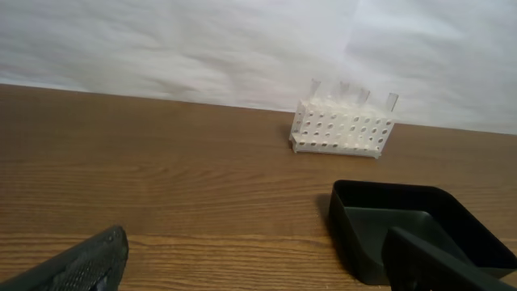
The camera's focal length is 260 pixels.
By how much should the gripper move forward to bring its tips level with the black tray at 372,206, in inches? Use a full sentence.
The along-axis distance from the fingertips to the black tray at 372,206 works out to 9.7 in.
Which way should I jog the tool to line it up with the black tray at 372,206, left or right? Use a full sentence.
The black tray at 372,206 is positioned to the gripper's right.
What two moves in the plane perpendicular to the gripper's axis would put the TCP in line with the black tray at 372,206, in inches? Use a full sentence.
The sideways and vertical offset from the gripper's axis to the black tray at 372,206 is 6.4 in right and 7.0 in down.
